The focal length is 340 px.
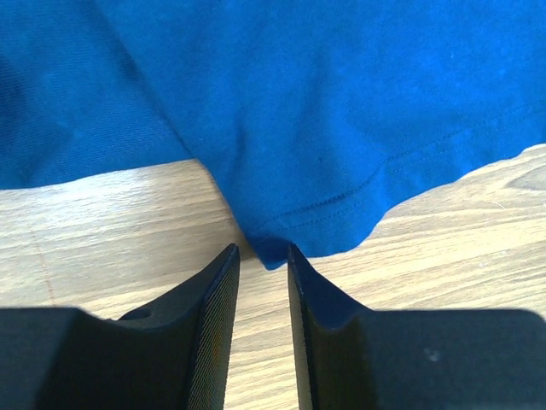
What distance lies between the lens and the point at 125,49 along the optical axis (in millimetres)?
98

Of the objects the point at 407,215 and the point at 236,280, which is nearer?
the point at 236,280

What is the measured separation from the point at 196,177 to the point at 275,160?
3.2 centimetres

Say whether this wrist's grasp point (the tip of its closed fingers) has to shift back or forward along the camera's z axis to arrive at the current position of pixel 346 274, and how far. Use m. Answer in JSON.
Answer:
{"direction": "forward", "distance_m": 0.026}

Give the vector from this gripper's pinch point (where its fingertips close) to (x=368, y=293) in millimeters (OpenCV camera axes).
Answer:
(58, 28, 37)

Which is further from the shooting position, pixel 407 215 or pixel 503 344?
pixel 407 215

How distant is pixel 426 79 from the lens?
0.408 ft

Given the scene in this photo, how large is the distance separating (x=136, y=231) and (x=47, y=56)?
6.8 cm

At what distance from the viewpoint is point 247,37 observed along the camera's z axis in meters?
0.10

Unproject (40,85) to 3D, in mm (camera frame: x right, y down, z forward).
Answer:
(-69, -36, 97)

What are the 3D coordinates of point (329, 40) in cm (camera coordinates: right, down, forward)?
(1.8, -5.6, 11.0)

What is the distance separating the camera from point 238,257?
0.14 m

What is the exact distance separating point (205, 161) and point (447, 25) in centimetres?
9.9

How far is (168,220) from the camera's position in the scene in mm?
138

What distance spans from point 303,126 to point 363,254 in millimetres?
80

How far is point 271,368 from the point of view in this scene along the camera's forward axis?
0.656ft

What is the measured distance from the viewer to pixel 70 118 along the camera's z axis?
10.4 centimetres

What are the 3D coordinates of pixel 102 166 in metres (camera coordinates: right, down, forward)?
(-0.060, -0.015, 0.115)

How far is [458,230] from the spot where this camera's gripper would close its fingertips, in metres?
0.11

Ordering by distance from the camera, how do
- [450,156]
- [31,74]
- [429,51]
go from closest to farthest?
[31,74] < [429,51] < [450,156]

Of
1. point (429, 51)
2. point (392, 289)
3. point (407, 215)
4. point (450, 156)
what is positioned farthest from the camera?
point (392, 289)

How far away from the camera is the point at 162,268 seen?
149 millimetres

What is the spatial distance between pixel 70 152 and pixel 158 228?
0.04 metres

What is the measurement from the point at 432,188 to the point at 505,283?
0.11 metres

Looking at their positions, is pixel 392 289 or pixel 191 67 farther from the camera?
pixel 392 289

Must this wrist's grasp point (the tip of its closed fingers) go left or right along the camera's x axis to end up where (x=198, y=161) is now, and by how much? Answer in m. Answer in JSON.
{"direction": "left", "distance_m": 0.023}

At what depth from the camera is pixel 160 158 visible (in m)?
0.12
